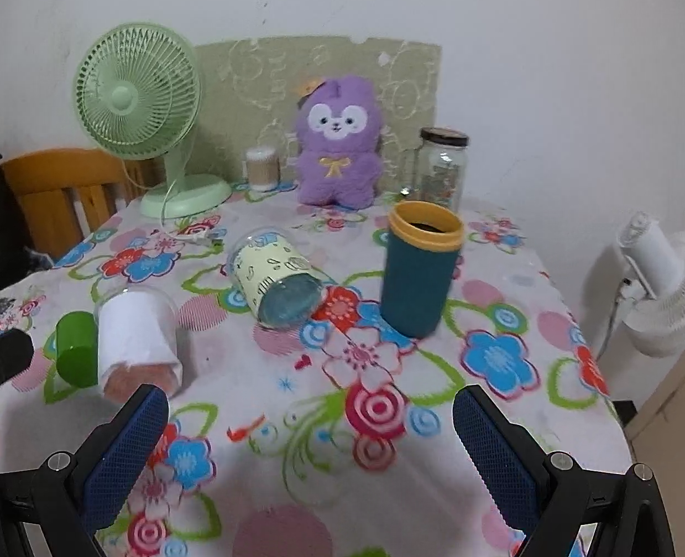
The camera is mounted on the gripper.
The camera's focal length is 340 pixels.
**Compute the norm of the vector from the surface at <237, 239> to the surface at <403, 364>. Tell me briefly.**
A string stretched from the surface at <237, 239> to the surface at <403, 364> would measure 28.7 centimeters.

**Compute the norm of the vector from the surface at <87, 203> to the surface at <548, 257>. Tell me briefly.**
A string stretched from the surface at <87, 203> to the surface at <548, 257> would measure 109.6 centimeters.

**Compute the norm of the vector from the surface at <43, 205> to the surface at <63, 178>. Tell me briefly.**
A string stretched from the surface at <43, 205> to the surface at <63, 178> would measure 14.7 centimeters.

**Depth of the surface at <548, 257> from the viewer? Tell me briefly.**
Relative to the camera, the surface at <548, 257> sits at a depth of 66.0 centimeters.

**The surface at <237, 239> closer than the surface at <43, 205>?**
Yes.

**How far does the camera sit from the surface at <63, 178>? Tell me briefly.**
From the viewpoint of this photo, the surface at <63, 178> is 61.2 centimeters away.

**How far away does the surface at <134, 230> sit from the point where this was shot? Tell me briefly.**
The distance between the lens and the surface at <134, 230> is 46.6 centimeters.

